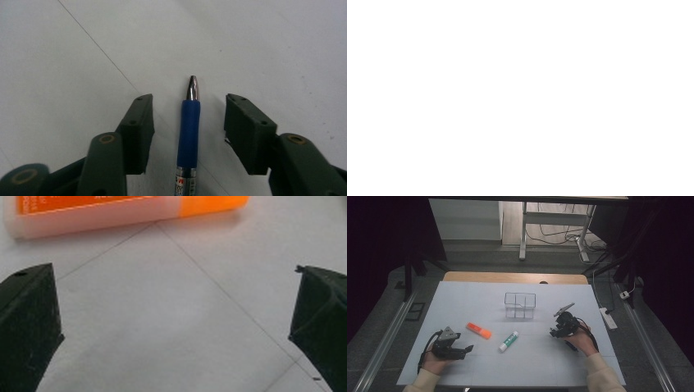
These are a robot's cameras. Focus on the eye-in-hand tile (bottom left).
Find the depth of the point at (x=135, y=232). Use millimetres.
~157 millimetres
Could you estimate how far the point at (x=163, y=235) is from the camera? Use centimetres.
~15.8 centimetres
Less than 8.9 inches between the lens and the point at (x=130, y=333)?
yes
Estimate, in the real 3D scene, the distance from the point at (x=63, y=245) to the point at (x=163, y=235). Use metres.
~0.049 metres
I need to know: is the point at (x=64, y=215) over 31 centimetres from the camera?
no
